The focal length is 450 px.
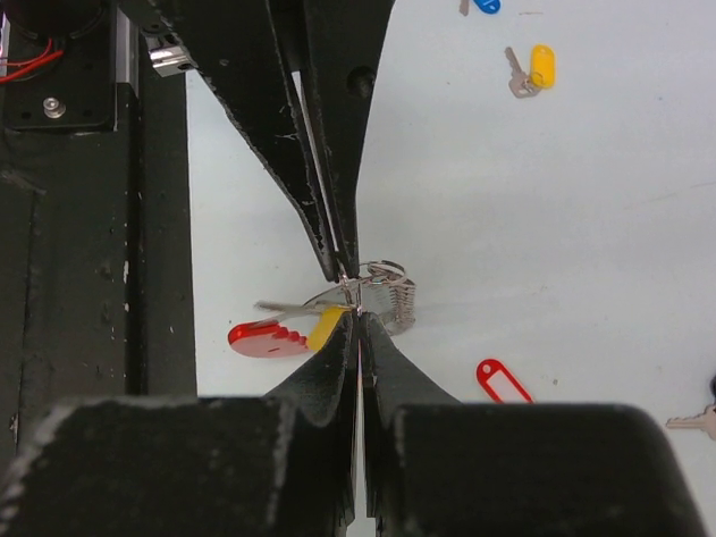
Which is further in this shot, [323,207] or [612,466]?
[323,207]

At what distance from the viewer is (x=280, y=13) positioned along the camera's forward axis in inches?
3.83

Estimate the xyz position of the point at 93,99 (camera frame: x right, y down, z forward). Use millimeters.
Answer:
(-194, -124, 325)

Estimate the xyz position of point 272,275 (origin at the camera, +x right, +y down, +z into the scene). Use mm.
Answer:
(-60, 5, 313)

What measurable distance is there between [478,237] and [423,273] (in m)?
0.053

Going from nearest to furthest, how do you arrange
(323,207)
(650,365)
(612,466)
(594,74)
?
1. (612,466)
2. (323,207)
3. (650,365)
4. (594,74)

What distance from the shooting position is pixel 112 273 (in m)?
0.299

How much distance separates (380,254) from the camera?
1.074 ft

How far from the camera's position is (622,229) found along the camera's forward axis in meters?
0.359

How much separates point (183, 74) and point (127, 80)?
0.135 ft

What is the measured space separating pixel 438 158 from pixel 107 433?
0.349m

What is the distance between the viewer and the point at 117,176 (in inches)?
12.47

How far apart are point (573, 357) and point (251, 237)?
9.91 inches

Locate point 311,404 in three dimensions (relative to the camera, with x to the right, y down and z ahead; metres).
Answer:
(-0.008, 0.023, 0.074)

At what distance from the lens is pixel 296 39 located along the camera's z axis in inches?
4.03

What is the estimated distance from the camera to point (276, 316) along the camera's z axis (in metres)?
0.304

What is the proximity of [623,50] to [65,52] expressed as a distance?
48.1 cm

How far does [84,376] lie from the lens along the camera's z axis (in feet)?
0.915

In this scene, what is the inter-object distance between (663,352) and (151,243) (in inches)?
15.38

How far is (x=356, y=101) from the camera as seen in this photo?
11.7 cm

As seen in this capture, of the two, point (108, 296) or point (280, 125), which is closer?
point (280, 125)

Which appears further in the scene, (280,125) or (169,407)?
(280,125)

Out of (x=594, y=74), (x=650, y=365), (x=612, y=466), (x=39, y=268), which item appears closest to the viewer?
(x=612, y=466)
